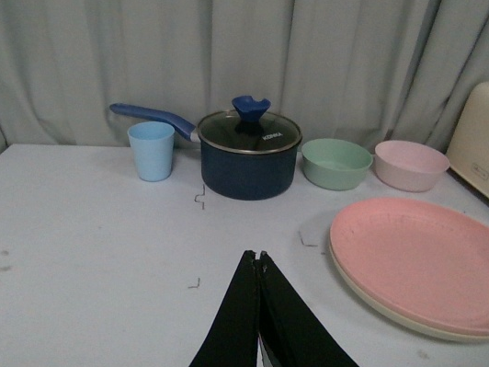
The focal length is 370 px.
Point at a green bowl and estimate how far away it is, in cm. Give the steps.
Position in the image: (326, 170)
Endpoints: (303, 164), (370, 164)
Span in the image = 370 − 303 = 67 px
Real span ≈ 11.5 cm
Distance = focal length × real span ÷ span in the image = 370 × 11.5 ÷ 67 = 63.5 cm
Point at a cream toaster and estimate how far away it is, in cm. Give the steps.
Position in the image: (477, 153)
Endpoints: (477, 86), (477, 189)
Span in the image = 189 − 86 = 103 px
Real span ≈ 17.5 cm
Distance = focal length × real span ÷ span in the image = 370 × 17.5 ÷ 103 = 62.9 cm
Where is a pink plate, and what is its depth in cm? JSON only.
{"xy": [422, 262], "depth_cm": 45.7}
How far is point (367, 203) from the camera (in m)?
0.522
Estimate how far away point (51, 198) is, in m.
0.579
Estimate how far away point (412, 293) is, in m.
0.412
